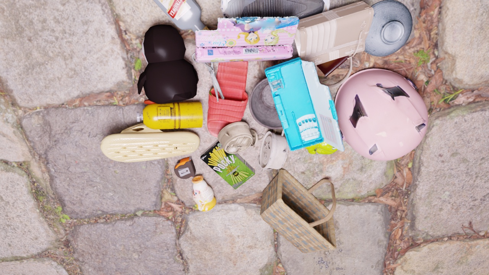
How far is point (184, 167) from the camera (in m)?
1.007
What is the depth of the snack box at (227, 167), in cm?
102.7
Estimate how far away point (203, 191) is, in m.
1.016
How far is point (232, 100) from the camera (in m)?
0.892
